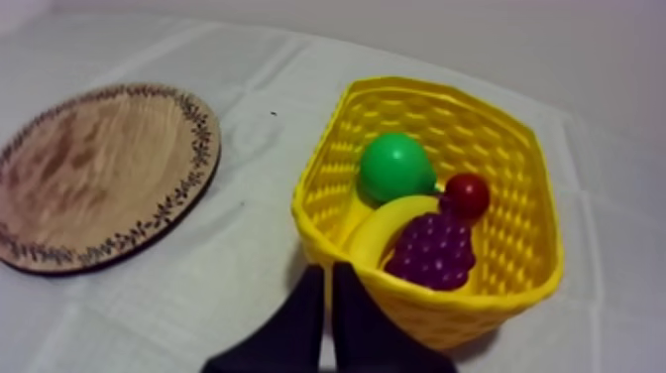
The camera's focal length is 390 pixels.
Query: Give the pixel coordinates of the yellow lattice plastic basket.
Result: x=514, y=169
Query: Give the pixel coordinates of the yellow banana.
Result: x=382, y=227
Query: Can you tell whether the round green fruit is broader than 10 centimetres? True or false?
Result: False
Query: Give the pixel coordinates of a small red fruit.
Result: x=467, y=195
